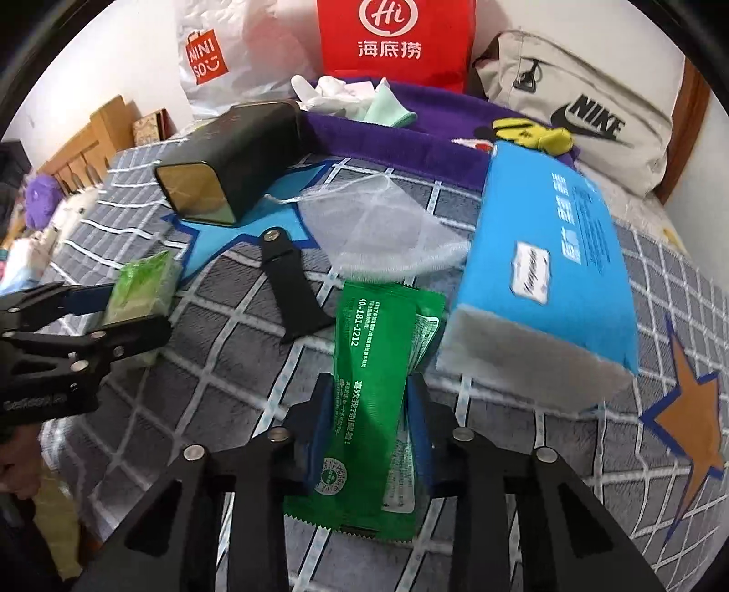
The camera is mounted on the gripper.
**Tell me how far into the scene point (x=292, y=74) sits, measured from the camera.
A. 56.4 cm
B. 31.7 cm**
B

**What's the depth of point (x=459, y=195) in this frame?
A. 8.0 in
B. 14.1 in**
A

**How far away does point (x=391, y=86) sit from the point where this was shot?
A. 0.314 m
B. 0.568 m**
A

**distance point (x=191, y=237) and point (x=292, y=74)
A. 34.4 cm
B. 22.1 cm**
A

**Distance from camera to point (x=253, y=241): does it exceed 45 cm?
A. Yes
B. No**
B

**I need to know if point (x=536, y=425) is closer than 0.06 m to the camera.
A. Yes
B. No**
B

